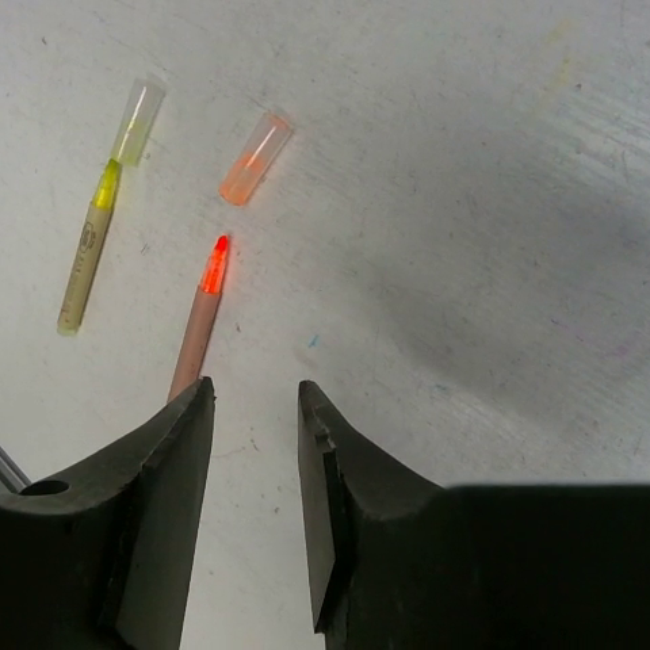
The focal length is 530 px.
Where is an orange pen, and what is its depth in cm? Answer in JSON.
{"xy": [190, 359], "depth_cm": 25.5}
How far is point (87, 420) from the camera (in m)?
0.321
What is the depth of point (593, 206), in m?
0.165
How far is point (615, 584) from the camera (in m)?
0.031
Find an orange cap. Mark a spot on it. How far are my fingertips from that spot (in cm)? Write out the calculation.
Where the fingertips would meet: at (254, 392), depth ≈ 14.9 cm
Orange cap: at (271, 134), depth ≈ 21.1 cm
Forward = object depth − fingertip depth = 21.1 − 14.9 = 6.2 cm
Right of the fingertips ≈ 0.4 cm
Down from the fingertips ≈ -9.6 cm
Total distance = √(forward² + right² + down²) = √(6.2² + 0.4² + (-9.6)²) = 11.4 cm
